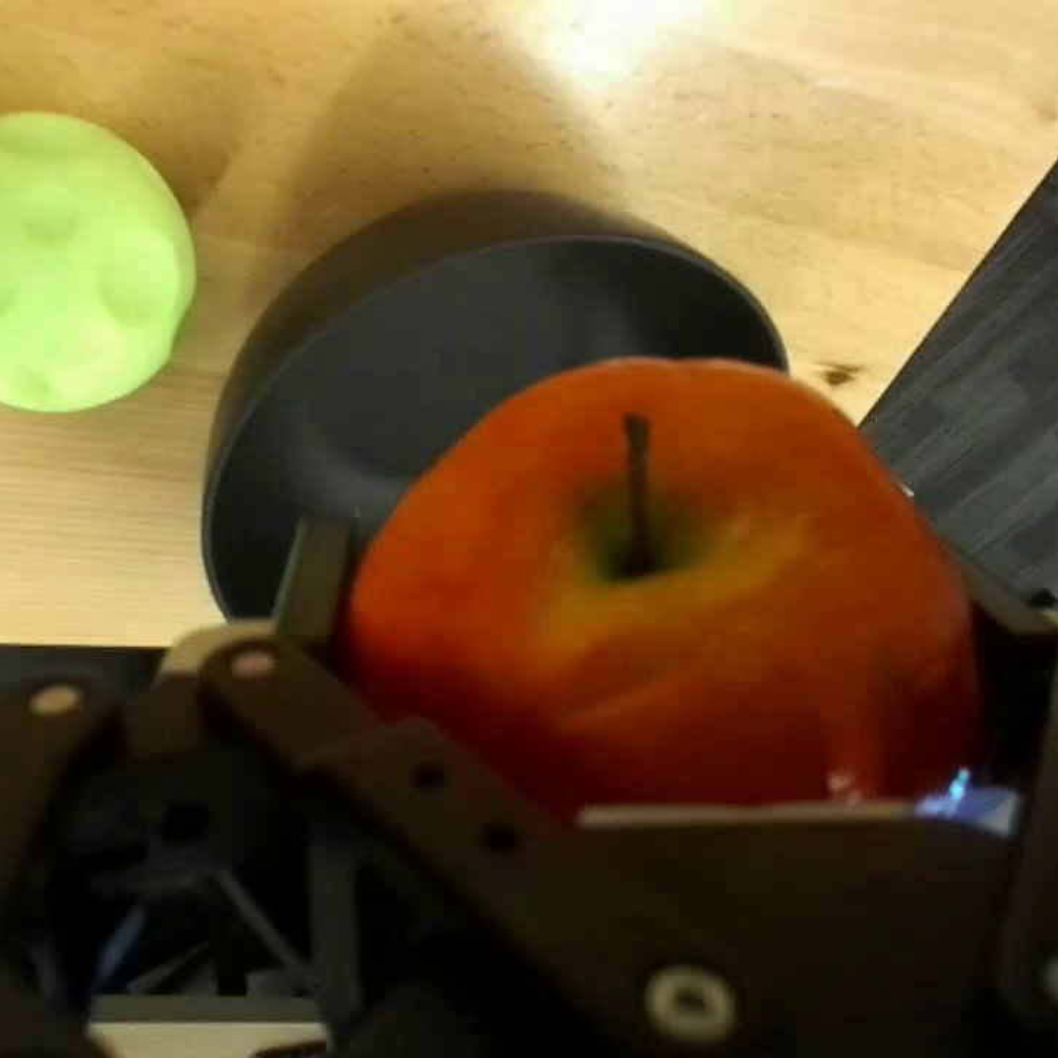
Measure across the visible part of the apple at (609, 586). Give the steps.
Physical size: about 7.0 cm
Endpoints: (349, 600), (953, 568)
Apparent size = sqrt((953 - 349)^2 + (600 - 568)^2) = 605 px
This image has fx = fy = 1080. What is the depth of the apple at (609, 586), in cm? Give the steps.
Distance from the camera = focal length * physical size / apparent size = 1080 * 7.0 / 605 = 12.5 cm
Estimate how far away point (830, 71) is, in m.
0.311
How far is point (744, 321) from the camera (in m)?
0.298
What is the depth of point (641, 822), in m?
0.093
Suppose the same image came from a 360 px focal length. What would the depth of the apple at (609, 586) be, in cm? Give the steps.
Distance from the camera = focal length * physical size / apparent size = 360 * 7.0 / 605 = 4.2 cm
